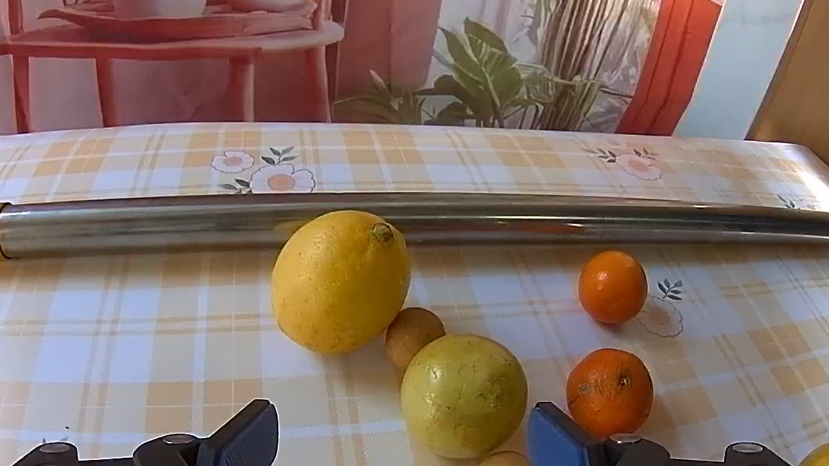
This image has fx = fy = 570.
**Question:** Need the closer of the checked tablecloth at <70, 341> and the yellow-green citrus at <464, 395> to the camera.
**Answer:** It looks like the yellow-green citrus is nearer.

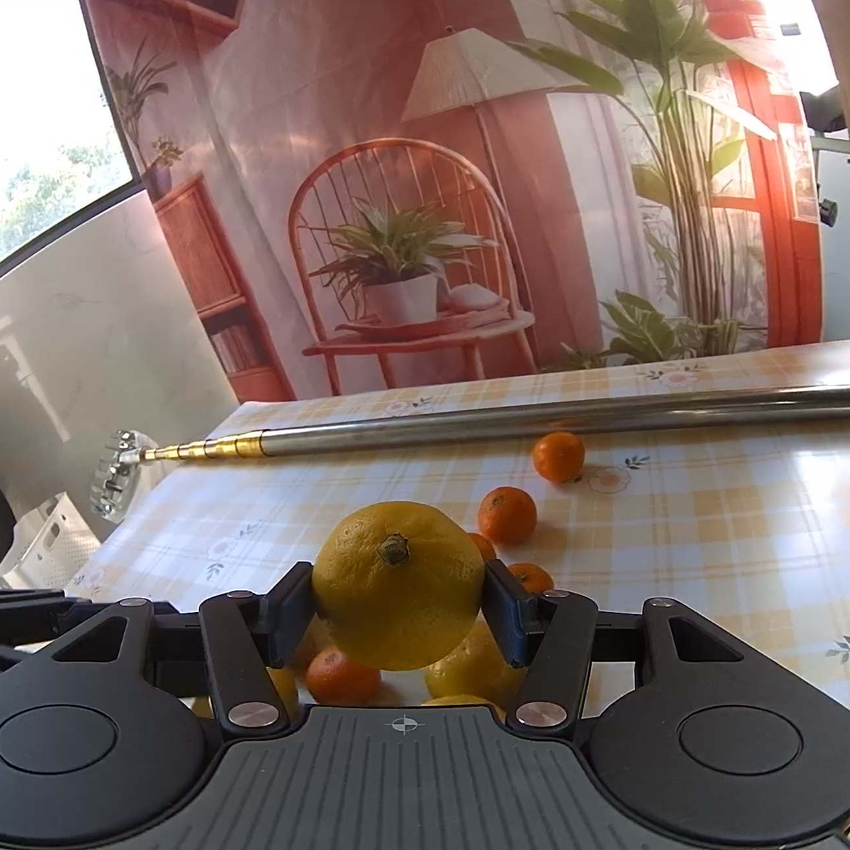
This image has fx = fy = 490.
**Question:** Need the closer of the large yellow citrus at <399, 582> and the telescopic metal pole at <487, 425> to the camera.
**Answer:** It looks like the large yellow citrus is nearer.

